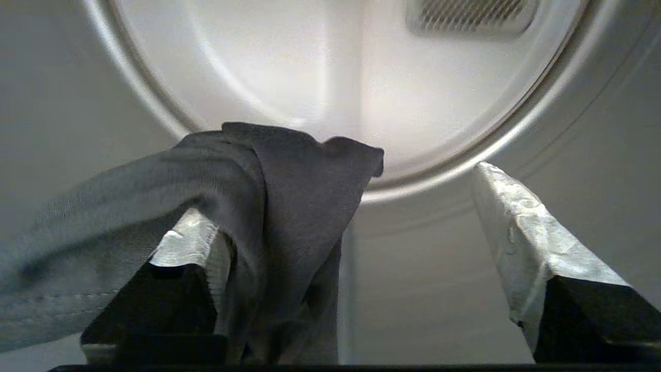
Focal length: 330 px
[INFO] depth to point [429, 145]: 552 millimeters
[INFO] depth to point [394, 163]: 566 millimeters
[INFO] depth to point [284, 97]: 546 millimeters
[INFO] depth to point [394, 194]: 544 millimeters
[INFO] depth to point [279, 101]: 549 millimeters
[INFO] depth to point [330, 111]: 549 millimeters
